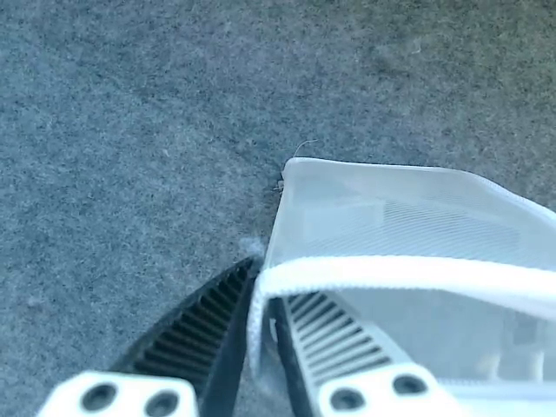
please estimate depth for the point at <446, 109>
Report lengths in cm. 30.2
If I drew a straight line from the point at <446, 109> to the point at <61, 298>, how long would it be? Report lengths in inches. 12.3
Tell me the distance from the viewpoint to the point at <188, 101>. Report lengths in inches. 11.6
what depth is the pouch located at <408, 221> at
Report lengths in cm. 27.3
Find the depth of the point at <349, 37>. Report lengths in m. 0.306
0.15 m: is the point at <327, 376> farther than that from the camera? no
